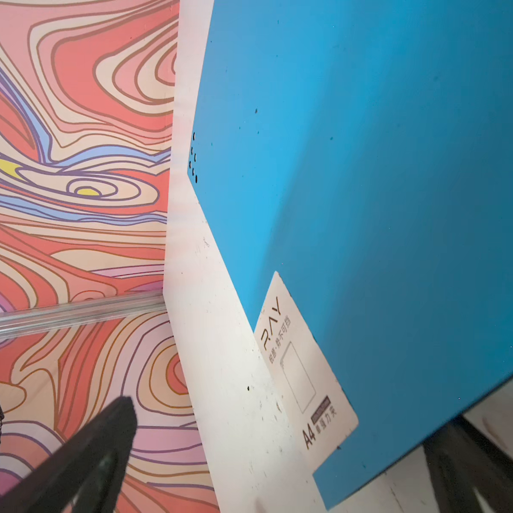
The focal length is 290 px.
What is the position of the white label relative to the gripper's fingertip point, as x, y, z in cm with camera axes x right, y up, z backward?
[2.2, -1.7, -4.5]
